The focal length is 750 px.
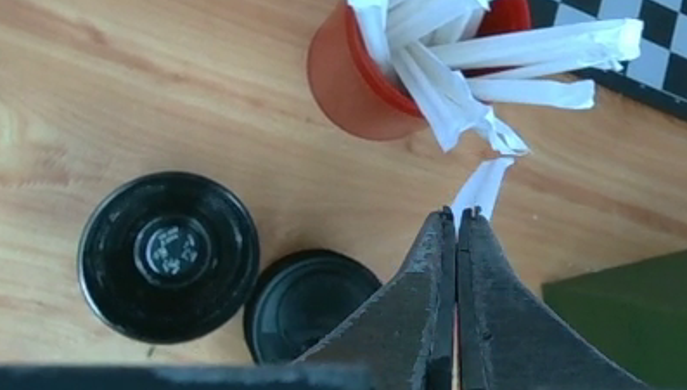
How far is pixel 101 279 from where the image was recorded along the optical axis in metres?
0.404

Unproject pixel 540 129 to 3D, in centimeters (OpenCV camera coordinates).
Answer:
(15.8, -5.2, 58.1)

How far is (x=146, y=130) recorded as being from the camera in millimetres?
523

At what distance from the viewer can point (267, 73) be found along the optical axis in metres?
0.540

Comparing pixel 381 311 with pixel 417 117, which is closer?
pixel 381 311

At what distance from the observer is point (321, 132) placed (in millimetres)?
546

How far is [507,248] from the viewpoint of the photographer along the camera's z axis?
57.2cm

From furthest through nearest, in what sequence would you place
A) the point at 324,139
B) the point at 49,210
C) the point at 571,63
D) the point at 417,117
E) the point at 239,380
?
the point at 324,139, the point at 49,210, the point at 417,117, the point at 571,63, the point at 239,380

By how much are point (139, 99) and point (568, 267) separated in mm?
341

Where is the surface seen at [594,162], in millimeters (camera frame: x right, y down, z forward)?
(205, -26, 590)

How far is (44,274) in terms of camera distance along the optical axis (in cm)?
50.8

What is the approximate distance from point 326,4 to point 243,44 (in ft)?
0.221

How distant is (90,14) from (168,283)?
7.94 inches

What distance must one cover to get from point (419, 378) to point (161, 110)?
476mm

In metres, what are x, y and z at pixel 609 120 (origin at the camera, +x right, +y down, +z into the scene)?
(0.221, -0.061, 0.595)

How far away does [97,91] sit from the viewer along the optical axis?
51.7cm

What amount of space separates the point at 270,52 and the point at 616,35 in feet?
0.876

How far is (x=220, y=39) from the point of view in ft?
1.754

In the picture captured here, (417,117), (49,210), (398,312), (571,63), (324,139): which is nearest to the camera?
(398,312)

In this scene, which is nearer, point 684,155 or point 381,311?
point 381,311

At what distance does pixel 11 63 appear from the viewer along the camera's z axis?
508 mm

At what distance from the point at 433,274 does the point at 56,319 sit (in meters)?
0.449

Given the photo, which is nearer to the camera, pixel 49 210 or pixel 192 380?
pixel 192 380
